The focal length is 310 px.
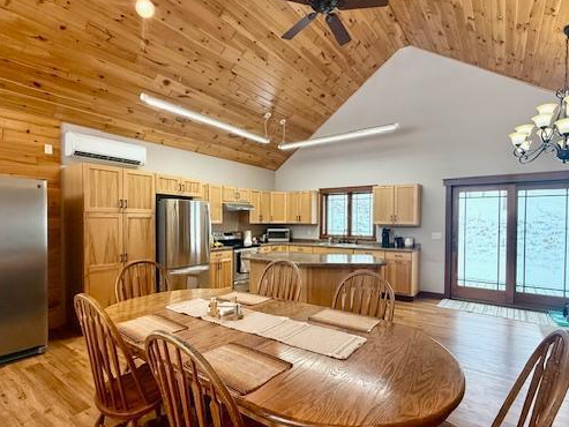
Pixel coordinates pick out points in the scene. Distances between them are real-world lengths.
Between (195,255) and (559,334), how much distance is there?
4391 mm

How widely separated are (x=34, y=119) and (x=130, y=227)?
168 centimetres

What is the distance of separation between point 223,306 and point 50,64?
327cm

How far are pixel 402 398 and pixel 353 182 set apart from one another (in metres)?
5.74

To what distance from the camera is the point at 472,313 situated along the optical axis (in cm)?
455

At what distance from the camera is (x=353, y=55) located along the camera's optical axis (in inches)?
193

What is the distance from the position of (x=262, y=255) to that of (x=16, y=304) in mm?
2600

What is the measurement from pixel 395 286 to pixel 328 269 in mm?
2167

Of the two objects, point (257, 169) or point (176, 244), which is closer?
point (176, 244)

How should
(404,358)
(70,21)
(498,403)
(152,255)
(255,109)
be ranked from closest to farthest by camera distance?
(404,358)
(498,403)
(70,21)
(152,255)
(255,109)

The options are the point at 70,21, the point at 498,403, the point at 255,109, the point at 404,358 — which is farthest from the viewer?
the point at 255,109

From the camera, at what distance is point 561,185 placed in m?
4.64

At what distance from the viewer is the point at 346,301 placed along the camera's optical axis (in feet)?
7.98

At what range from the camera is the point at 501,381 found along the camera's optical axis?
8.61ft

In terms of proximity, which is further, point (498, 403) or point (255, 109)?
point (255, 109)

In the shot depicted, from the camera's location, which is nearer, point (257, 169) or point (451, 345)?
point (451, 345)

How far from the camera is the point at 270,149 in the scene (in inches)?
269

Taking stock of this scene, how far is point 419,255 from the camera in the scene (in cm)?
563

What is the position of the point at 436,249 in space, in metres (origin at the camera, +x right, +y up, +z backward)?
(2.78, -0.67, -5.56)

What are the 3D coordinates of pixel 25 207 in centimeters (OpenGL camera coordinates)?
(-253, 5, -314)

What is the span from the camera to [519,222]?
495cm

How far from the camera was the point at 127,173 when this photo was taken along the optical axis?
4283 mm

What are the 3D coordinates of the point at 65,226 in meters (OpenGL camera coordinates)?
(-2.88, -0.19, -4.20)
